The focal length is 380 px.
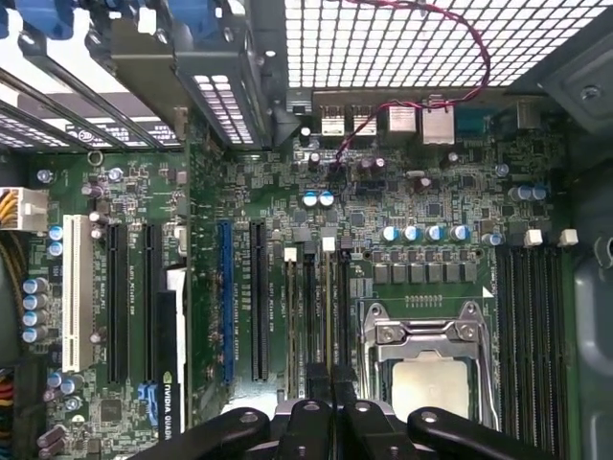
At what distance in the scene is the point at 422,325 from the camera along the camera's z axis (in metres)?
0.217

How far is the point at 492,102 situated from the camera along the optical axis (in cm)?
20.5

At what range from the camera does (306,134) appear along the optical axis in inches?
8.44

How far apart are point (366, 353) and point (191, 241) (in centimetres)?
12.3

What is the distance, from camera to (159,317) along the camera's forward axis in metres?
0.151

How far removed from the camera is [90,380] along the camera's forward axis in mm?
217

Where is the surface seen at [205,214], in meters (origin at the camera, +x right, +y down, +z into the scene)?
(-0.045, -0.010, 0.171)

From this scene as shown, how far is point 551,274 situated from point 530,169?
0.210ft

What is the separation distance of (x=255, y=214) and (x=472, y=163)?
0.133m

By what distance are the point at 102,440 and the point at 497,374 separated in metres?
0.233

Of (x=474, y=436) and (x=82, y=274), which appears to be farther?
(x=82, y=274)

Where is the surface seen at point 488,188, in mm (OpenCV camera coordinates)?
(110, -28, 226)

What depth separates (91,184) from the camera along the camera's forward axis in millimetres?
221

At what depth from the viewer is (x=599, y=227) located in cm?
20.8

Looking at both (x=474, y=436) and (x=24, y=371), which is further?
(x=24, y=371)

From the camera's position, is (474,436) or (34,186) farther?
(34,186)

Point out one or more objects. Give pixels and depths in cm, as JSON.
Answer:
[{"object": "motherboard", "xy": [287, 192], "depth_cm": 22.4}, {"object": "CPU socket", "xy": [426, 355], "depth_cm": 21.4}]

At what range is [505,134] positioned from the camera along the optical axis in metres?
0.217
